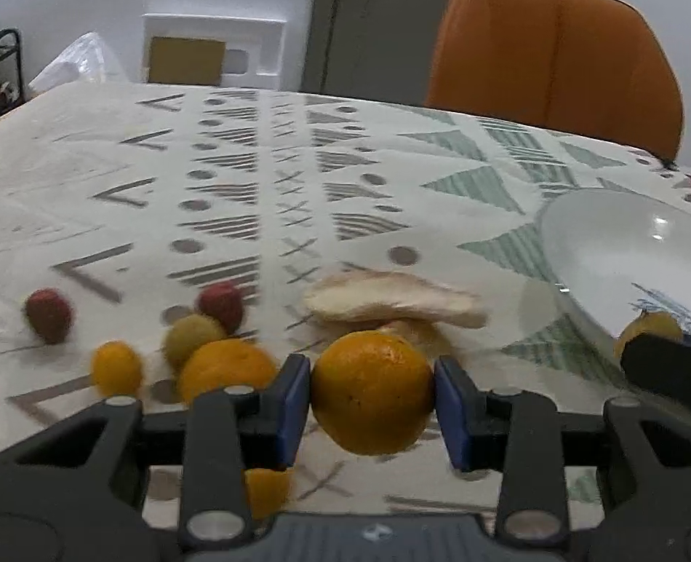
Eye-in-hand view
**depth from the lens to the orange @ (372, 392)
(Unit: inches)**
The camera is 5.2 inches from the orange @ (372, 392).

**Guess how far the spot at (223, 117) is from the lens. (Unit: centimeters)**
Its depth is about 45.3 centimeters.

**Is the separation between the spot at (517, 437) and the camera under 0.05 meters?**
No.

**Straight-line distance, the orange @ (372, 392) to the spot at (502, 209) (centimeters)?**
Looks like 28.9 centimeters.

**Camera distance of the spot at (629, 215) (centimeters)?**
35.7 centimeters from the camera.

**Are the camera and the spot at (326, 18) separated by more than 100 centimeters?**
Yes.

